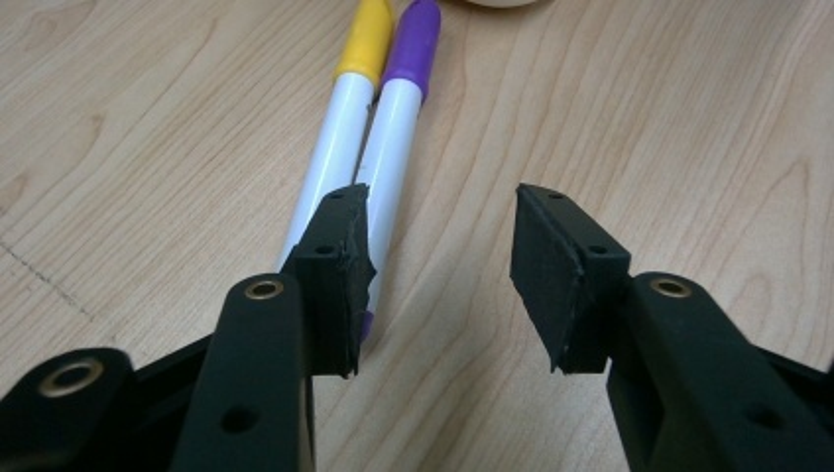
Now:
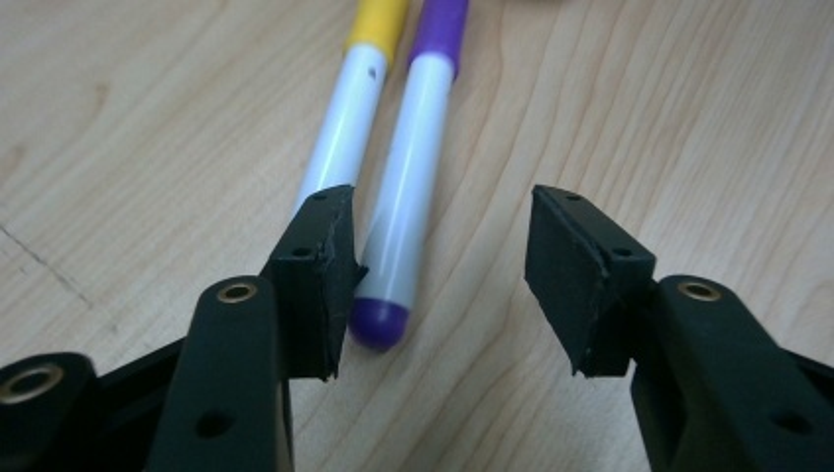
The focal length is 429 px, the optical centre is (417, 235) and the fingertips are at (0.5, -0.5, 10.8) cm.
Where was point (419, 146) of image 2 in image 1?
[387, 164]
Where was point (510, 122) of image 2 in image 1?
[472, 138]
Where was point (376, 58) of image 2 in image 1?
[364, 85]
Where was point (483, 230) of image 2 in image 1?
[446, 238]
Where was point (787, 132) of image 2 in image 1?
[726, 139]
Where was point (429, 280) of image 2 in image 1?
[397, 284]
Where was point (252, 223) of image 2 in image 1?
[237, 238]
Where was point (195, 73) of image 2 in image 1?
[183, 102]
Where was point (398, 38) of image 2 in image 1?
[383, 66]
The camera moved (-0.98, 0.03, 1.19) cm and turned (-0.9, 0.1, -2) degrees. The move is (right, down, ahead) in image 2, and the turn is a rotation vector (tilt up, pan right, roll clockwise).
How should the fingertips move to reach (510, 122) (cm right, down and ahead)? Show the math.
Same point in image 1: (472, 138)
Lens distortion: small
Without the rotation = (472, 138) rotated by (0.9, -0.1, 2) degrees = (475, 133)
Parallax in x = 475 - 510 = -35 px
Pixels from centre = 475 - 417 = 58 px
Depth = (focal length * move right - pixels from centre * move ahead) / parallax = (429 * (-0.98) - 58 * 1.19) / (-35) = (-420.42 - 69.02) / (-35) = -489.44 / (-35) = 14.0 cm
Right of the camera = (x - centre x) * depth / focal length = (510 - 417) * 14.0 / 429 = 3.0 cm
Down from the camera = (y - centre y) * depth / focal length = (122 - 235) * 14.0 / 429 = -3.7 cm
Offset = (right, down, depth) - fingertips = (3.0, -3.7, 14.0) - (0.5, -0.5, 10.8) = (2.5, -3.2, 3.2) cm
Between the fingers? no
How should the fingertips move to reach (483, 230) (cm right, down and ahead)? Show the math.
Same point in image 1: (446, 238)
Lens distortion: small
Without the rotation = (446, 238) rotated by (0.9, -0.1, 2) degrees = (445, 232)
Parallax in x = 445 - 483 = -38 px
Pixels from centre = 445 - 417 = 28 px
Depth = (focal length * move right - pixels from centre * move ahead) / parallax = (429 * (-0.98) - 28 * 1.19) / (-38) = (-420.42 - 33.32) / (-38) = -453.74 / (-38) = 11.9 cm
Right of the camera = (x - centre x) * depth / focal length = (483 - 417) * 11.9 / 429 = 1.8 cm
Down from the camera = (y - centre y) * depth / focal length = (230 - 235) * 11.9 / 429 = -0.1 cm
Offset = (right, down, depth) - fingertips = (1.8, -0.1, 11.9) - (0.5, -0.5, 10.8) = (1.3, 0.4, 1.1) cm
Between the fingers? maybe
